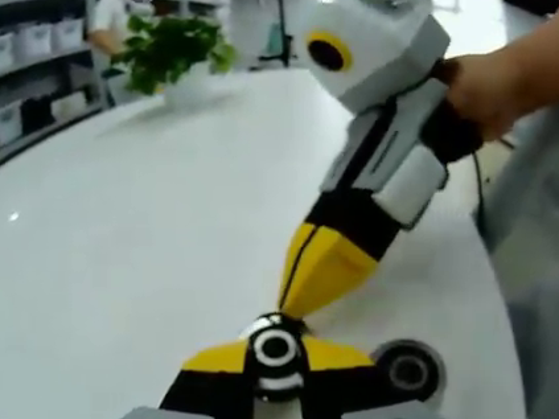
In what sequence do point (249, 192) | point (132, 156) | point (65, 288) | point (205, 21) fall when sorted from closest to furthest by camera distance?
1. point (65, 288)
2. point (249, 192)
3. point (132, 156)
4. point (205, 21)

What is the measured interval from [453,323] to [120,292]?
227 mm

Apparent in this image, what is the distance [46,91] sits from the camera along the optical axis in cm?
173.8

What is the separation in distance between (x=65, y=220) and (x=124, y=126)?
1.598 feet

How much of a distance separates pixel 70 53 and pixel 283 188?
2.27 m

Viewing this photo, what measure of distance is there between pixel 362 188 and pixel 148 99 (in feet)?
4.03

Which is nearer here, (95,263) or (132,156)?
(95,263)

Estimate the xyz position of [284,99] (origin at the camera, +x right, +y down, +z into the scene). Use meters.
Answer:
(0.016, -0.295, 0.716)

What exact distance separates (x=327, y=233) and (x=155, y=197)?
236 mm

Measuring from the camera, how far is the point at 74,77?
1975 mm

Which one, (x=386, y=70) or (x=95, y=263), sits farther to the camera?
(x=95, y=263)

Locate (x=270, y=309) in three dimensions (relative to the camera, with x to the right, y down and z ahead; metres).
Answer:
(-0.005, 0.061, 0.163)

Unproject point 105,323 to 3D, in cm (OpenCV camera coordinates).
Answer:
(-11.7, 7.7, 15.1)

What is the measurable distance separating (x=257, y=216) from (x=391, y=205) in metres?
0.16

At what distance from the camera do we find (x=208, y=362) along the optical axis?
0.09 metres

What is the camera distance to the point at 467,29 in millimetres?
3292

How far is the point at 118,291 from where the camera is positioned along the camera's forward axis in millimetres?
176

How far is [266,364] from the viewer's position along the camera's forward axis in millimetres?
112

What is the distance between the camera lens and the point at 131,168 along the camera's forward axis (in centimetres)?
37.9

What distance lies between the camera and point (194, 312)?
0.16m

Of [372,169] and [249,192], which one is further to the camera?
[249,192]

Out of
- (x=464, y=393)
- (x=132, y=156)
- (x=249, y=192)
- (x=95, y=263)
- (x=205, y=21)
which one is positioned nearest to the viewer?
(x=464, y=393)

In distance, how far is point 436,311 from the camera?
0.15 m
